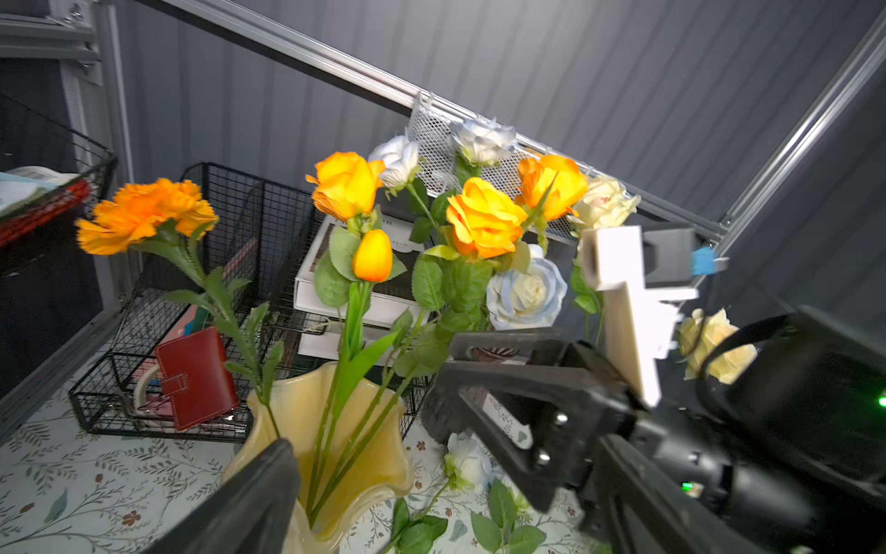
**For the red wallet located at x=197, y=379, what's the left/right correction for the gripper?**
left 311 mm

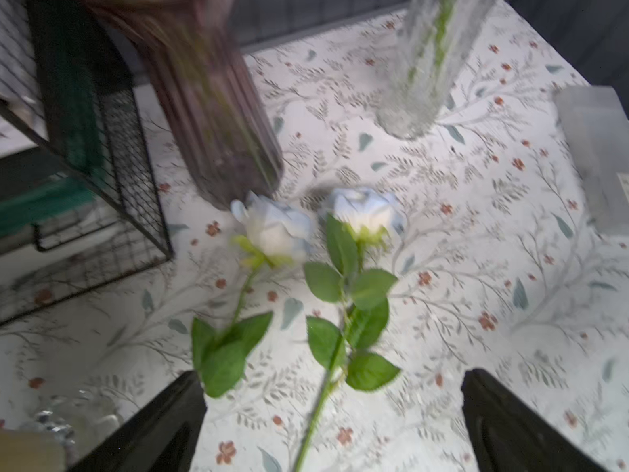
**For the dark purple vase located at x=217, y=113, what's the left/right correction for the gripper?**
left 87 mm

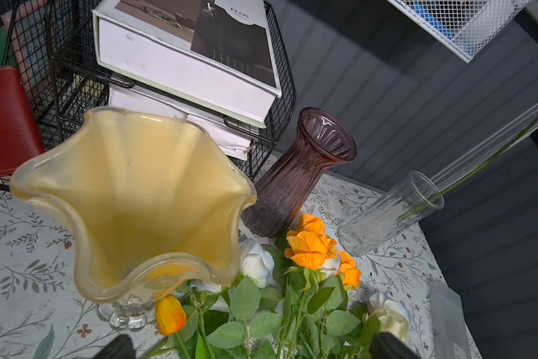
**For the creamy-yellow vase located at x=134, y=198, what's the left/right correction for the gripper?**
left 111 mm

